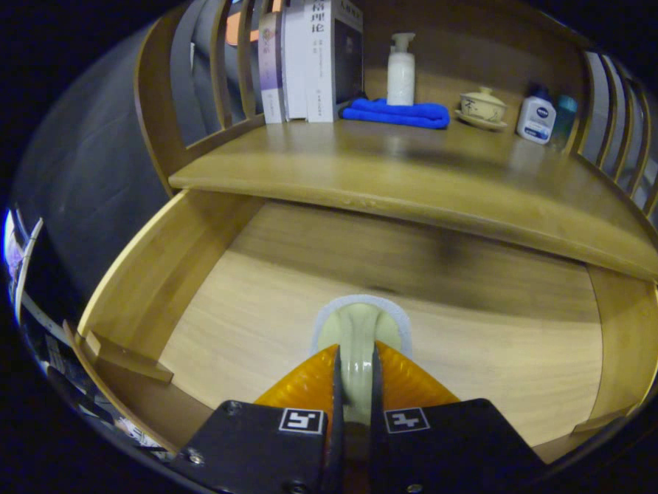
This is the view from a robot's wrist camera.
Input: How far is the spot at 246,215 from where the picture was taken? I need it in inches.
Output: Depth: 12.8 in.
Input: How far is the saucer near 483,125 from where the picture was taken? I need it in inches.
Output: Depth: 10.0 in.
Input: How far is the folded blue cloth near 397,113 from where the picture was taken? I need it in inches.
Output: Depth: 9.7 in.
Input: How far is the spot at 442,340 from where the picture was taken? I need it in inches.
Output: Depth: 7.3 in.
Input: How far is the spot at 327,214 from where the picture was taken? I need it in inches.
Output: Depth: 13.2 in.
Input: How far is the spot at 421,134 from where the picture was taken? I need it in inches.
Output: Depth: 8.7 in.
